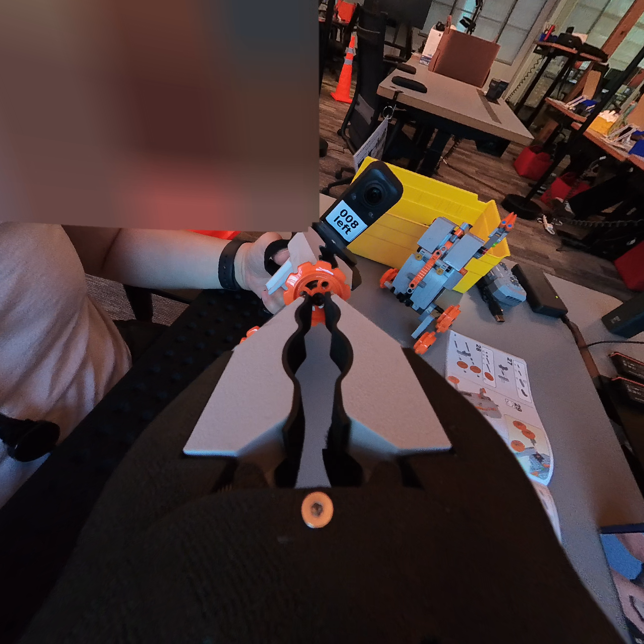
Let me check the distance from the spot at (563,18) to the black adapter at (536,289).
a. 429.2 centimeters b. 787.8 centimeters c. 233.8 centimeters
b
Tell me: the spot at (578,60) or the black adapter at (536,289), which is nearer the camera?
a. the spot at (578,60) b. the black adapter at (536,289)
b
What's the depth of the spot at (380,410) in this frame?
a. 7.4 centimeters b. 3.7 centimeters c. 14.6 centimeters d. 1.9 centimeters
a
Along the viewing direction, how far away is the grey table at (376,306)?
a. 66.7 centimeters b. 18.6 centimeters c. 43.6 centimeters d. 28.5 centimeters
c
Estimate how far from the lens the instruction sheet at (494,390) is.
a. 5.5 centimeters b. 10.5 centimeters c. 37.2 centimeters d. 19.7 centimeters
c
